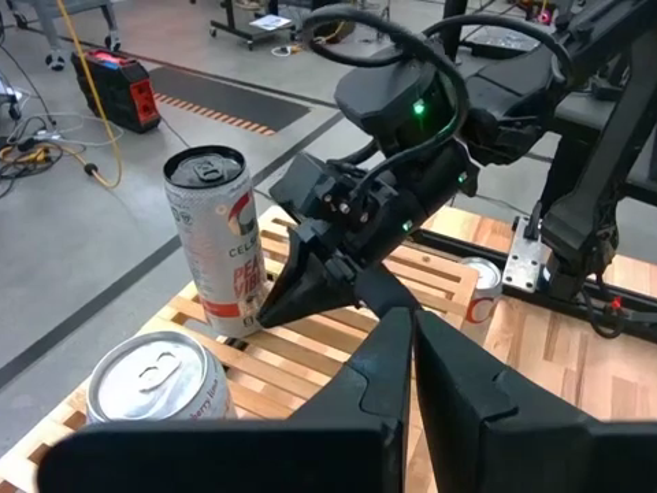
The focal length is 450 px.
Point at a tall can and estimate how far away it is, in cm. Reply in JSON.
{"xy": [208, 184], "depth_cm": 28.9}
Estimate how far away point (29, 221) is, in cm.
207.0
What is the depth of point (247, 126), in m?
2.90
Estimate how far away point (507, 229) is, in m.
0.79
